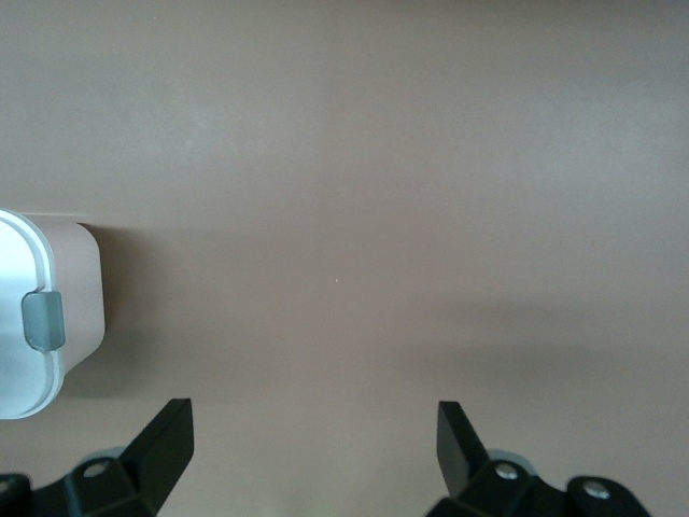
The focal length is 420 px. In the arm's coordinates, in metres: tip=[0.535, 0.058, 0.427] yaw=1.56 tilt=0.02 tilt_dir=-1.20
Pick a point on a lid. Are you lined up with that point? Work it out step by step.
Lid: pixel (32, 322)
Going straight down, the gripper lands at: (342, 265)
Error right in the picture ≈ -0.330 m
Error up in the picture ≈ -0.039 m
Picture right, in the arm's axes = (cos(yaw), sin(yaw)) = (cos(1.56), sin(1.56)) = (0.011, 1.000)
Picture up, in the arm's axes = (-sin(yaw), cos(yaw)) = (-1.000, 0.011)
Move = error right × picture right + error up × picture up = -0.330 × (0.011, 1.000) + (-0.039) × (-1.000, 0.011) = (0.035, -0.330) m
Target = tip + move = (0.535, 0.058) + (0.035, -0.330) = (0.570, -0.272) m
Distance to move = √(0.035² + (-0.330)²) = 0.332 m
Lined up (within 0.02 m)? 0.332 ≥ 0.02, so no
